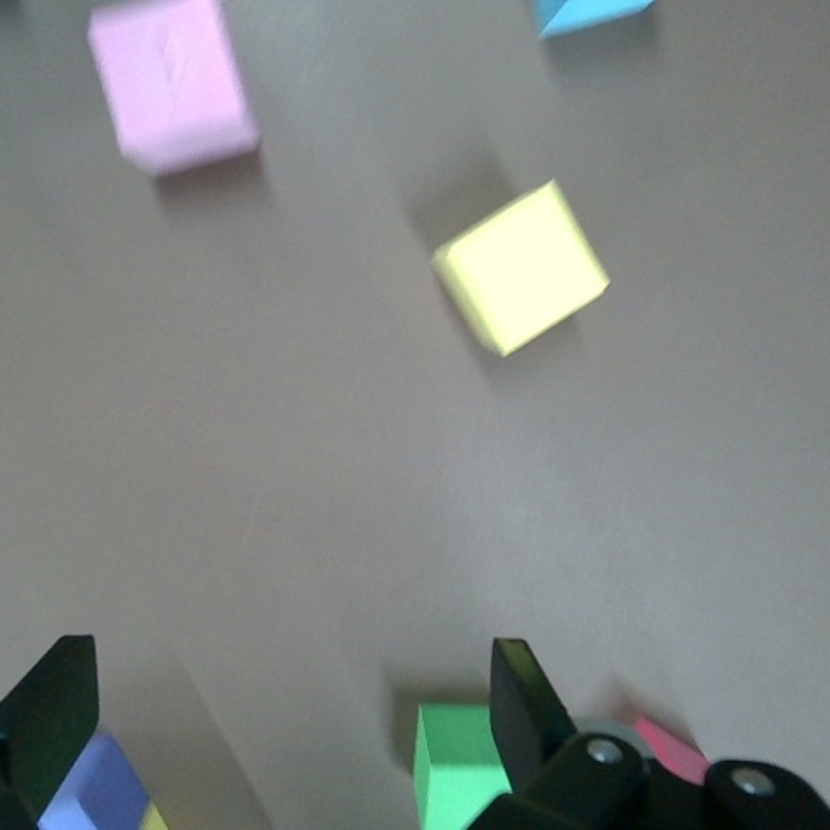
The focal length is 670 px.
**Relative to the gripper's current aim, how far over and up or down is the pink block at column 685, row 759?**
24.3 centimetres right and 18.6 centimetres down.

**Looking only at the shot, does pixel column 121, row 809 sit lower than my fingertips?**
Yes.

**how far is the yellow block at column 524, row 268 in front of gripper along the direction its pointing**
18.3 centimetres.

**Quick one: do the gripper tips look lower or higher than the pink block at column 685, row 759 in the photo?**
Higher.

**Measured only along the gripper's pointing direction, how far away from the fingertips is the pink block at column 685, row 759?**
26.3 centimetres.

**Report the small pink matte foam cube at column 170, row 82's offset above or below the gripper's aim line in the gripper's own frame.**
21.3 centimetres up.

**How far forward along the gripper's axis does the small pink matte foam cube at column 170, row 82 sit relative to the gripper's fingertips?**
17.8 centimetres.

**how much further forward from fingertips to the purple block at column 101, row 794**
24.6 centimetres.

